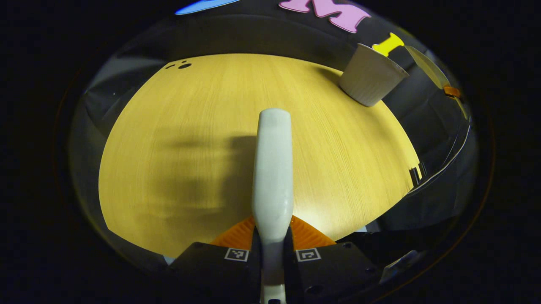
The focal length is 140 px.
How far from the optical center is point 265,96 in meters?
0.306

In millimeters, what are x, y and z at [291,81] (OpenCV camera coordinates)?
(70, -264, 368)

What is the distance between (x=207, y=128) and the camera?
0.779ft

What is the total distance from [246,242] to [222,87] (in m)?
0.368

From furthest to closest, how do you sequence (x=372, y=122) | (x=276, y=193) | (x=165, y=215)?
1. (x=372, y=122)
2. (x=165, y=215)
3. (x=276, y=193)

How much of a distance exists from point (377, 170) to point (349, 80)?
384mm

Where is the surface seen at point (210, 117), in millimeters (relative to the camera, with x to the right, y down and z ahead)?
(-122, -89, 251)

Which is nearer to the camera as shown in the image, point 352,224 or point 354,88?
point 352,224

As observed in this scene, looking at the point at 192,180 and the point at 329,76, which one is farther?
the point at 329,76

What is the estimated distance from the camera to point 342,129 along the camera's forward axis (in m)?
0.304

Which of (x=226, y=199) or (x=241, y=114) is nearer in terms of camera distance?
(x=226, y=199)

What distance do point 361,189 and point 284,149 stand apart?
23.0 cm

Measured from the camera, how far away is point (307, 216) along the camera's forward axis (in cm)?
19.2

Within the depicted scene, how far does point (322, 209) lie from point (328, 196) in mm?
30

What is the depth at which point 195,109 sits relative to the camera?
253mm

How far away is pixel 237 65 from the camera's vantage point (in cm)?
37.5

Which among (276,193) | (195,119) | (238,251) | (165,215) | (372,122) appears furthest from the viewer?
(372,122)

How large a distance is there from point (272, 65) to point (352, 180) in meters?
0.504

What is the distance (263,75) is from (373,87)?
0.387 m

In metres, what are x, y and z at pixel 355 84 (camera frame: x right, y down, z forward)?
(0.317, -0.298, 0.361)

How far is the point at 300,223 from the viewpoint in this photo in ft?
0.368

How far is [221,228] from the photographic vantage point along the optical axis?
162 mm

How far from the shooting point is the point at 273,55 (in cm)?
47.4
